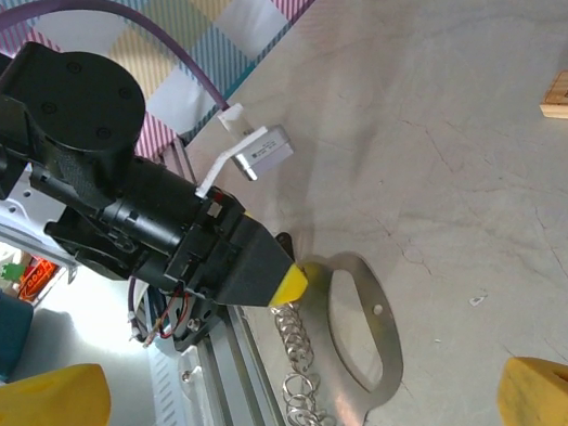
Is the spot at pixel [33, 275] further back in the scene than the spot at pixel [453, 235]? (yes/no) yes
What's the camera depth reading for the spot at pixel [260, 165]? About 0.310 meters from the camera.
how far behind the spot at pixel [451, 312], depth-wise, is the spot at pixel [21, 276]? The spot at pixel [21, 276] is 0.606 meters farther back.
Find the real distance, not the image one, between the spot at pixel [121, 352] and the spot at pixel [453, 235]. 0.413 meters or so.
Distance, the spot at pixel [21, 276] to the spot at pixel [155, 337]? The distance is about 0.558 meters.
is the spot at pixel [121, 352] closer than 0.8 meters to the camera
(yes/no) yes
